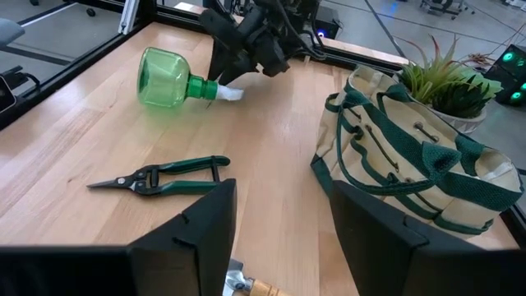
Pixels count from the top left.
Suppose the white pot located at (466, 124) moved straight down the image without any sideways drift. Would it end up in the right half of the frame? yes
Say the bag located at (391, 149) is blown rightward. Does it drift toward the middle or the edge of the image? the edge
